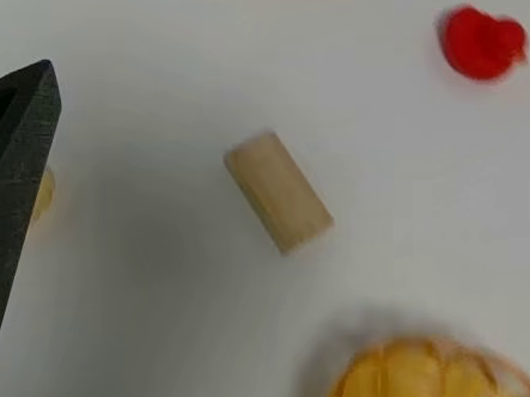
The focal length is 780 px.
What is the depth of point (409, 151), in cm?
45.8
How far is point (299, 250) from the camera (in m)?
0.414
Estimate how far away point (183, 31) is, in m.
0.461
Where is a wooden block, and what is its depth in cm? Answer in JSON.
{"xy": [265, 171], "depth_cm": 41.3}
